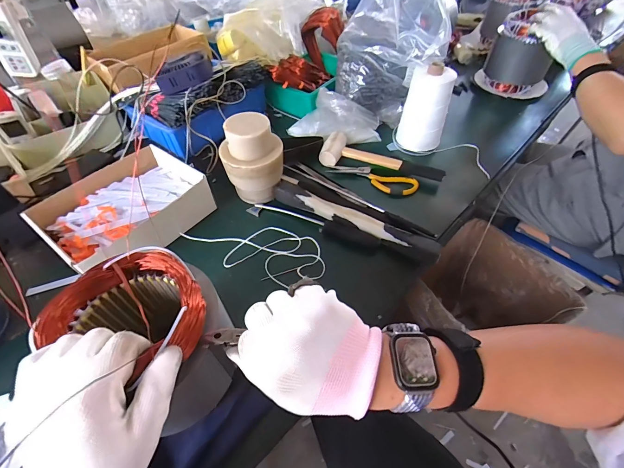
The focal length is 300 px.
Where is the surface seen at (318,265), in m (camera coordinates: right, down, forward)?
(0.011, 0.052, 0.494)

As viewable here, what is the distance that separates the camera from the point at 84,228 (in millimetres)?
495

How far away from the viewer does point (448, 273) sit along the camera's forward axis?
3.748ft

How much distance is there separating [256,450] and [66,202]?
506 mm

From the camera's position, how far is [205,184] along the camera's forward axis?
1.809ft

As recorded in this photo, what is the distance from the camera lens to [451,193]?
1.948 ft

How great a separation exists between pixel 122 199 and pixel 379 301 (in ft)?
1.62

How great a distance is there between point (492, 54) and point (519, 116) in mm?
204

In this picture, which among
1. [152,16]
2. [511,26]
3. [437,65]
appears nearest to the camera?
[437,65]

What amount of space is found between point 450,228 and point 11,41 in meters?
0.97

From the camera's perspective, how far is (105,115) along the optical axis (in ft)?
2.26

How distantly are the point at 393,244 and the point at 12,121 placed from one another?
76.9 centimetres

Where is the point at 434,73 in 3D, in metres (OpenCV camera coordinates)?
(0.251, -0.329, 0.619)

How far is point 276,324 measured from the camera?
232 mm

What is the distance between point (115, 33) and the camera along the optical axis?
1150 millimetres

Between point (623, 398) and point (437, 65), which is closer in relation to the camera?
point (623, 398)

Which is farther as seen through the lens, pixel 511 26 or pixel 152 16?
pixel 152 16

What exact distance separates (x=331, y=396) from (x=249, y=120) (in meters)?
0.43

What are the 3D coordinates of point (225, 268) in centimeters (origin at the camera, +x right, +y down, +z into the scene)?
(-14.4, 5.8, 50.4)

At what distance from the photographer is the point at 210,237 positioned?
0.55 meters

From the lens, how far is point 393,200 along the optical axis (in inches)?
24.17

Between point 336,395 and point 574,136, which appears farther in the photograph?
point 574,136

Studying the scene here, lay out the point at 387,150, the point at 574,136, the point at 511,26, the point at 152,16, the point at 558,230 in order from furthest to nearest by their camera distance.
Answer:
1. the point at 574,136
2. the point at 152,16
3. the point at 558,230
4. the point at 511,26
5. the point at 387,150
